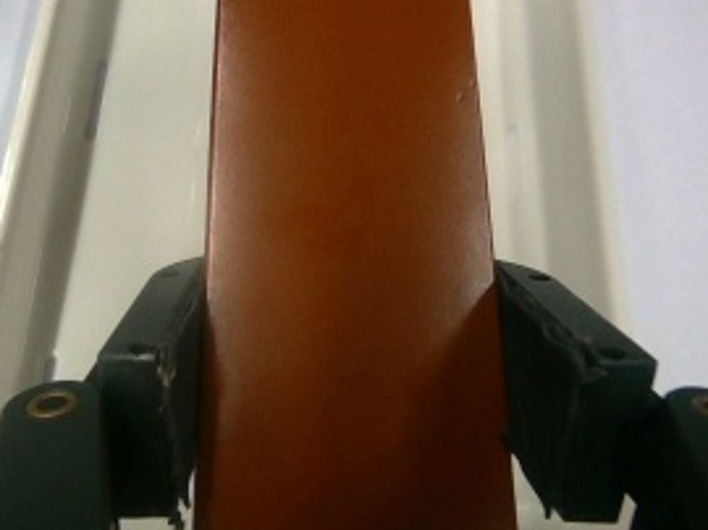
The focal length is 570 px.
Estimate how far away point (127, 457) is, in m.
0.066
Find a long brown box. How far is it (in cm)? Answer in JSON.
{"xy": [355, 494], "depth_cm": 7.5}
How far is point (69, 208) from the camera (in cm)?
20.2
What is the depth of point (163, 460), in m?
0.067
